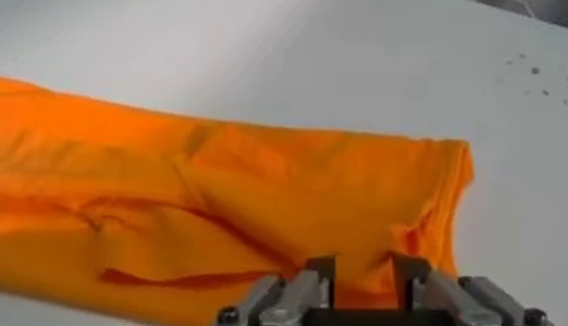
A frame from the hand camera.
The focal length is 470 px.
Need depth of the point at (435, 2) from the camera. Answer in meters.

0.579 meters

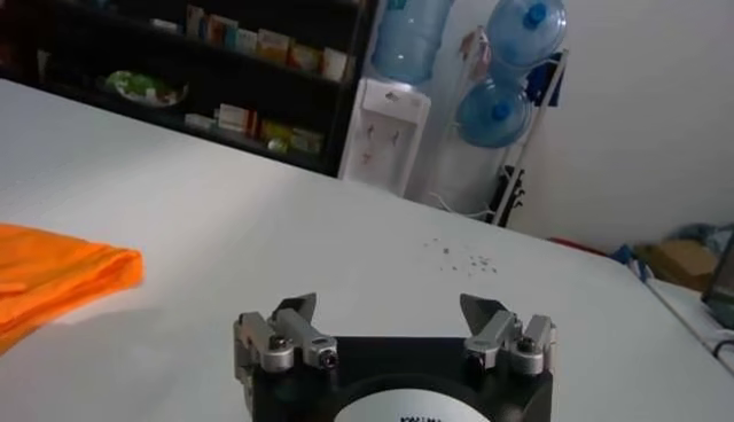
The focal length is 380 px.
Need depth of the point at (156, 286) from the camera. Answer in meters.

0.335 meters

